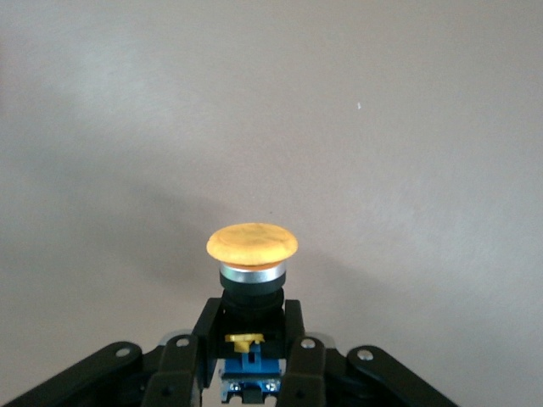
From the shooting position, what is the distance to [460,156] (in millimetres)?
257

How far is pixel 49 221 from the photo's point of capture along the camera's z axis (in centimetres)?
26.3

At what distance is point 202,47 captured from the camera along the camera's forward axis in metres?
0.257

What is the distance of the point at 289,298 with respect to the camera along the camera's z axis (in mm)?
263

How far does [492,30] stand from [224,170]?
23.4 cm

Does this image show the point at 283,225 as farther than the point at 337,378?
Yes

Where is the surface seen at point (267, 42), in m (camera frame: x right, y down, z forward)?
(-0.005, -0.129, 0.256)

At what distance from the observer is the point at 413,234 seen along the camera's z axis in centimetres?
26.0

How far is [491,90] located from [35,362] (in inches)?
16.80

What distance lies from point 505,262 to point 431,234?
6.3 centimetres

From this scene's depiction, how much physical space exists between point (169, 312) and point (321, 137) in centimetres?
18.6

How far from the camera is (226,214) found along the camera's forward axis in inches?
10.28

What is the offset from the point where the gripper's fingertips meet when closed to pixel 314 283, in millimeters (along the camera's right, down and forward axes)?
(42, -1, 98)

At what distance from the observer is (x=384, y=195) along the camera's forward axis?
10.19 inches

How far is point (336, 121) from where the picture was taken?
257 millimetres

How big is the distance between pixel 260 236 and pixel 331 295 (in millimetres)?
144

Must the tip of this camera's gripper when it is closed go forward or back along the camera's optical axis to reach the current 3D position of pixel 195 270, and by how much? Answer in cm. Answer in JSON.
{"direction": "forward", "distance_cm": 9.9}

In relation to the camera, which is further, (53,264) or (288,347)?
(53,264)

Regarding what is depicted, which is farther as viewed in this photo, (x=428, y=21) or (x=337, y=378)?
(x=428, y=21)

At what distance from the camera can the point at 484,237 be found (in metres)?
0.259

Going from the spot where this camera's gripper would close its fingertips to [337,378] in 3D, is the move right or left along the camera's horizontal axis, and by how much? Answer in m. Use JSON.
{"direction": "right", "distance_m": 0.031}

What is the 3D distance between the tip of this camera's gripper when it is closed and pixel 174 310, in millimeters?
125

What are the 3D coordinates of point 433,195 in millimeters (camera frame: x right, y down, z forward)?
(125, -9, 258)

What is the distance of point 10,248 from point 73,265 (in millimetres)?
53

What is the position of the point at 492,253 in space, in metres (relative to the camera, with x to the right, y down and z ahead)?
(0.173, 0.037, 0.259)
